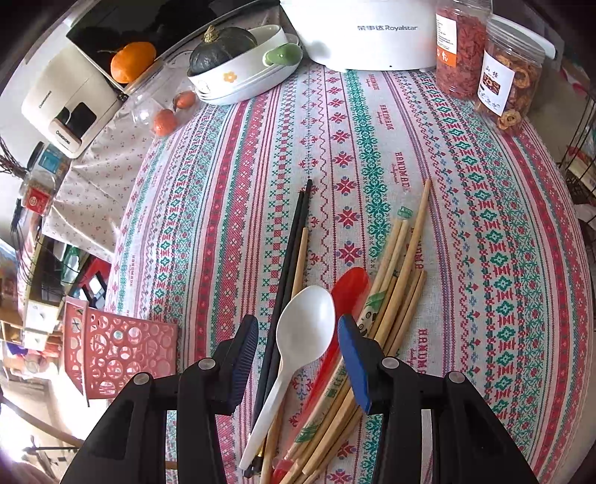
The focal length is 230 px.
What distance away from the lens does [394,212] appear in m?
0.156

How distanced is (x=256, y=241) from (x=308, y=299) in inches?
2.94

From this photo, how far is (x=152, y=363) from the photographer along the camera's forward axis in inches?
6.03

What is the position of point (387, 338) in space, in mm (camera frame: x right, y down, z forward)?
(55, 48, 131)

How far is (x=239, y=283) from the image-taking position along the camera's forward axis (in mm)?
179

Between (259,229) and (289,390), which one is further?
(259,229)

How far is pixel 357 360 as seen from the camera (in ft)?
0.269

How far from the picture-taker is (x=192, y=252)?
206 millimetres

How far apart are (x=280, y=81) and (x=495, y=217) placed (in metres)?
0.291

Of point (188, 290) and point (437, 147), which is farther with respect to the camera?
point (188, 290)

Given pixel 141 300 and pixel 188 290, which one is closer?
pixel 188 290

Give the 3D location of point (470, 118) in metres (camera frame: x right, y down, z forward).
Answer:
(0.175, -0.146, 0.150)

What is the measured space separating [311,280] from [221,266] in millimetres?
83

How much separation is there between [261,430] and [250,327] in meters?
0.084

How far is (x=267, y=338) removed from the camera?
0.158 meters

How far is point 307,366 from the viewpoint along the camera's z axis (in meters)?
0.145

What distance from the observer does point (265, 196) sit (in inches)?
7.68
